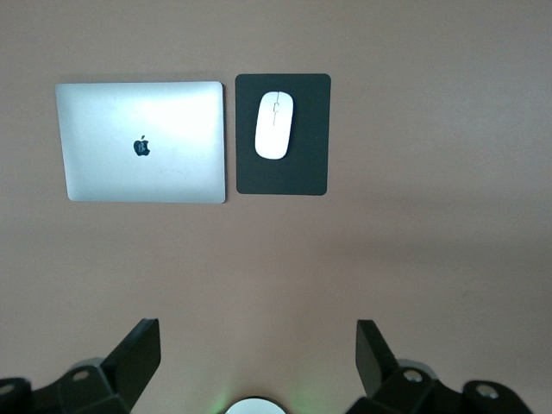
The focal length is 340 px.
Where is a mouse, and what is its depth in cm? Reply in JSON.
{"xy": [274, 116], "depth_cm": 56.9}
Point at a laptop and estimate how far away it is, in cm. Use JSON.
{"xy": [142, 142], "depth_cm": 59.9}
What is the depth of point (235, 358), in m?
0.68
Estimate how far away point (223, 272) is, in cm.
64.4
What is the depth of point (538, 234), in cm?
59.5
